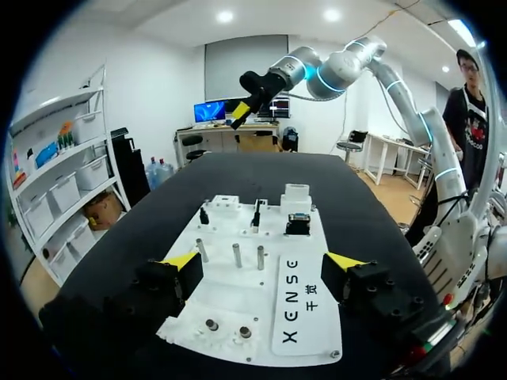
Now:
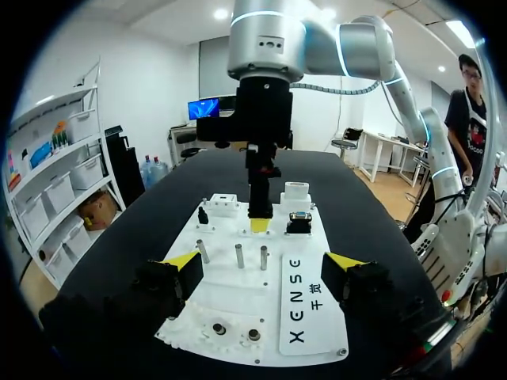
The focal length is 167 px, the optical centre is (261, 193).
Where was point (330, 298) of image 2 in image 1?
[327, 299]
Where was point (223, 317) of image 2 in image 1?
[218, 314]
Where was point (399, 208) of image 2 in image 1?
[403, 211]
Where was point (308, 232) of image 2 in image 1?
[307, 233]
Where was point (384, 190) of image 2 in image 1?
[389, 192]
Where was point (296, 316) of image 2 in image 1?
[290, 316]
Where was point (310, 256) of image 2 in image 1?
[308, 257]
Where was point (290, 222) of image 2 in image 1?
[289, 224]
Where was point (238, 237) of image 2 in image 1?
[238, 238]
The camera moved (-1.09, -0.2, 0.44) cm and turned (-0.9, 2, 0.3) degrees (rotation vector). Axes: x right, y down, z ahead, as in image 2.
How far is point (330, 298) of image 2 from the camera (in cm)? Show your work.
In image 1: (327, 299)
Lens distortion: too large to triangulate
Estimated depth ≈ 16.0 cm
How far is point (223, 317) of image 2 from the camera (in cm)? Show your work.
In image 1: (218, 314)
Lens distortion: too large to triangulate
Estimated depth ≈ 14.4 cm
